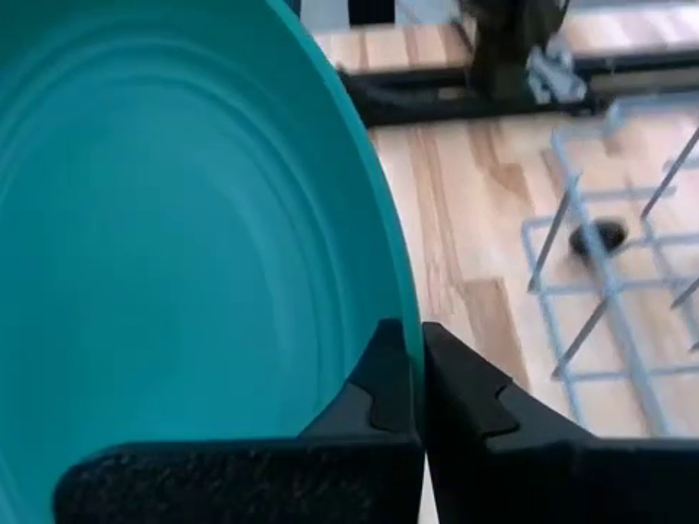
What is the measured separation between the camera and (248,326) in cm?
14.4

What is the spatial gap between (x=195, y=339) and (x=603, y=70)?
1.702ft

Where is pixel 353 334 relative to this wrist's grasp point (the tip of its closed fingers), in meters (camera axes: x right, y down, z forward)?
(-0.016, 0.000, 0.019)

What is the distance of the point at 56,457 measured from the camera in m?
0.163

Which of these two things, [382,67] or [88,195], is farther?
[382,67]

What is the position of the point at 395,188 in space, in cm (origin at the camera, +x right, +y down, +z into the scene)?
(4.4, -6.9, 44.5)

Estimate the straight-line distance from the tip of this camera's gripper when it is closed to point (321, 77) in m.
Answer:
0.068

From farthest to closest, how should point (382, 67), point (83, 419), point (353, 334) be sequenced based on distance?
point (382, 67), point (83, 419), point (353, 334)

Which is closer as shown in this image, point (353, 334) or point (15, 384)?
point (353, 334)

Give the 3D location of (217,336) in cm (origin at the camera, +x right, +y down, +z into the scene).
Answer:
(-4.0, 2.3, 14.8)

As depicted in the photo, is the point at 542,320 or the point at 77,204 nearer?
the point at 77,204

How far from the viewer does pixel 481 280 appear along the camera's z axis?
38.0cm

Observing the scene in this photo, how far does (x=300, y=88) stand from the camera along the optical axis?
0.406 ft

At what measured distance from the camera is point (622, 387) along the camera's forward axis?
12.58 inches

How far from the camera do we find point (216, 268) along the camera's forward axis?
0.485 ft

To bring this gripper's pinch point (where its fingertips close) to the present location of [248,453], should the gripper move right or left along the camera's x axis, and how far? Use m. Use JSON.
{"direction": "left", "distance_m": 0.025}

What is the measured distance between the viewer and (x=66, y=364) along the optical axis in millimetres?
164

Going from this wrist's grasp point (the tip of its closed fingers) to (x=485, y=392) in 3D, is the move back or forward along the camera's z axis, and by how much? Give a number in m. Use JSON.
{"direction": "back", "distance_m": 0.039}

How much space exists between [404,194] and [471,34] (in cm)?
25.9

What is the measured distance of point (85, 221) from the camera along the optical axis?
0.163 m

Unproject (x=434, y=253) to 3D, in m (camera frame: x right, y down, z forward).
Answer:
(0.073, -0.007, 0.399)

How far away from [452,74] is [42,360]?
46.7 cm

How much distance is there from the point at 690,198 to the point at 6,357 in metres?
0.495

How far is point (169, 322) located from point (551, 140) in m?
0.414

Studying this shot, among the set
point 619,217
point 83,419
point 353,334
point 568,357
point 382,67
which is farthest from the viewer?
point 382,67

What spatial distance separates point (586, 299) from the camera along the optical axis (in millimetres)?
361

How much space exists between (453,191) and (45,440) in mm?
360
